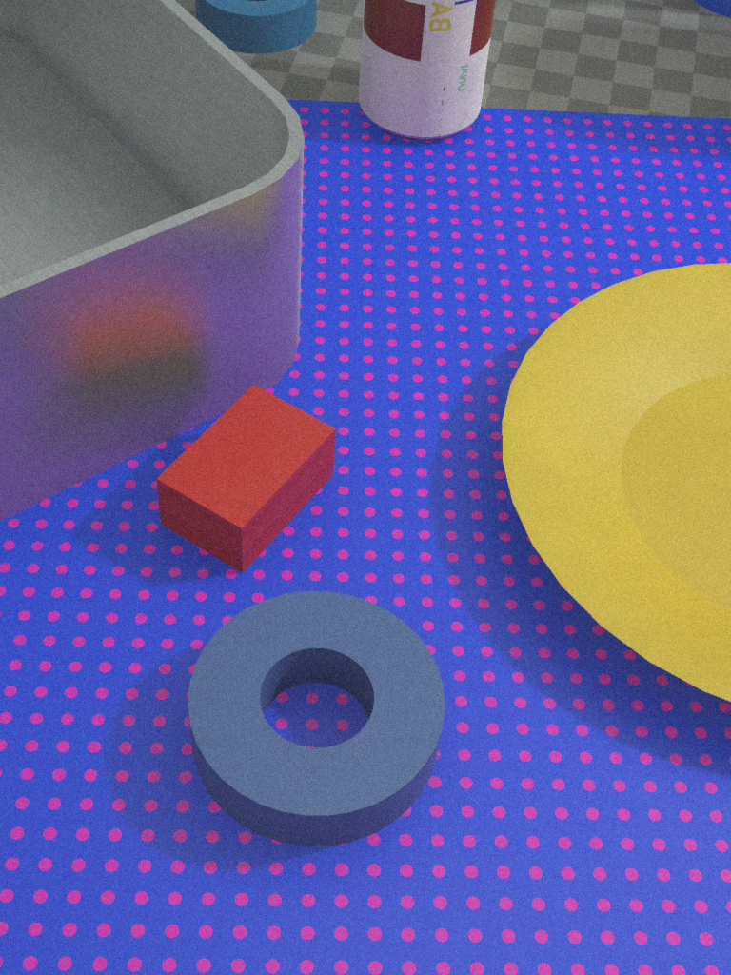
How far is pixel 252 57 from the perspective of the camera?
1.987 feet

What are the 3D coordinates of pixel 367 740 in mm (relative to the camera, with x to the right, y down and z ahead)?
(1, 69, 369)

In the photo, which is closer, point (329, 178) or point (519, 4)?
point (329, 178)

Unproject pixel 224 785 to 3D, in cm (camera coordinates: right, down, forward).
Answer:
(-3.8, 8.0, 36.1)

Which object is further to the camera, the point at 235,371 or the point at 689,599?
the point at 235,371

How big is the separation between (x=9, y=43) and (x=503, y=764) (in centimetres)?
39.9

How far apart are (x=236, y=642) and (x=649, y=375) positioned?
18.7 centimetres

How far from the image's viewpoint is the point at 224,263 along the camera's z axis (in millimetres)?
417

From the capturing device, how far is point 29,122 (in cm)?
56.1

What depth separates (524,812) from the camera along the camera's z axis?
0.378 m

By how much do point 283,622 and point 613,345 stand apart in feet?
0.556

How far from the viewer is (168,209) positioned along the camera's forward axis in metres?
0.530

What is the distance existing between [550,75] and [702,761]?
0.344m

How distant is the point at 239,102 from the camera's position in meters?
0.454

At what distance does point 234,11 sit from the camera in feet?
1.948

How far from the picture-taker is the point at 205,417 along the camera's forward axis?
18.22 inches

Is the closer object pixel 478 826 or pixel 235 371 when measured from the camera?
pixel 478 826
